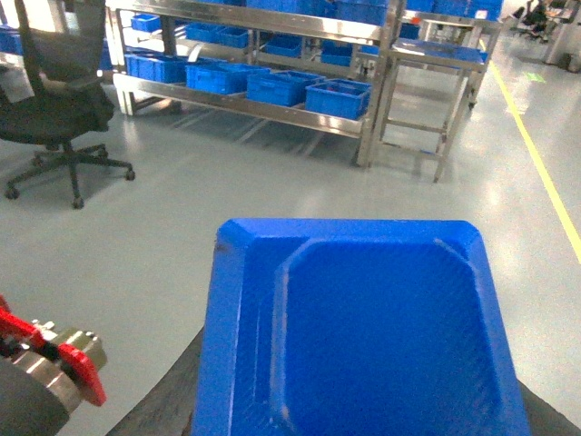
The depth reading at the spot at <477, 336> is 61 millimetres.
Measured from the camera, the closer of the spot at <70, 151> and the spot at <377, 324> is the spot at <377, 324>.
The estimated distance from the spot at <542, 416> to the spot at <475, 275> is 29 millimetres.
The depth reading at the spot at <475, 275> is 62 millimetres.
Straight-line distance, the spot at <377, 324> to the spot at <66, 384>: 449 millimetres.
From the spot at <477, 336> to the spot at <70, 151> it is 2394 millimetres.
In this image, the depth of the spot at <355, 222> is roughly 67 millimetres.
